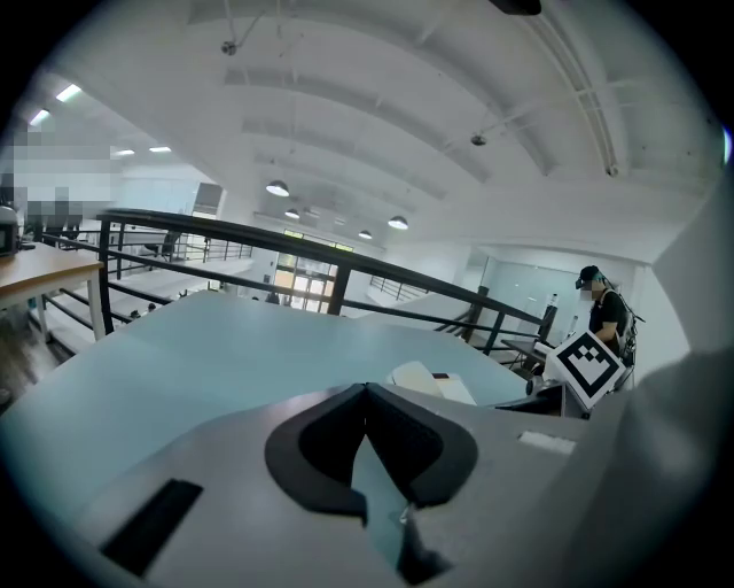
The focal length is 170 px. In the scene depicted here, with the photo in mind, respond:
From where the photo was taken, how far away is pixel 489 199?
3452 millimetres

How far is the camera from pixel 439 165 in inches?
136.31

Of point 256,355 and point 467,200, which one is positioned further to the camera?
point 467,200

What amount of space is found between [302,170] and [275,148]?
42.37 inches

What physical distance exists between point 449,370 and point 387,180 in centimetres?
541.1

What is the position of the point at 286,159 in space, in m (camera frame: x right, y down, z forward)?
(-2.426, -4.013, 4.107)

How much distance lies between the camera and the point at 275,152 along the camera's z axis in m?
3.799

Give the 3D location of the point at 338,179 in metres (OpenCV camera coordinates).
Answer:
(-0.899, -3.565, 4.804)

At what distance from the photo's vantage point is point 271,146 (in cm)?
356.4

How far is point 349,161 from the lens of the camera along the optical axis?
13.221 ft

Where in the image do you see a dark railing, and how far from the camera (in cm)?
(345, 258), 77.7 cm

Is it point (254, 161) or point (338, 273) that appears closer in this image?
point (338, 273)

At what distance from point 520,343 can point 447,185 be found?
175.92 inches

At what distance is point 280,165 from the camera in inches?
174.12

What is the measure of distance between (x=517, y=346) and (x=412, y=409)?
69.66 inches

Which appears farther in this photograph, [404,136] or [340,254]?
[404,136]

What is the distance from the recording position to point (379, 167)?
4.120 m

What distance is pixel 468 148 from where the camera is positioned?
2612 mm
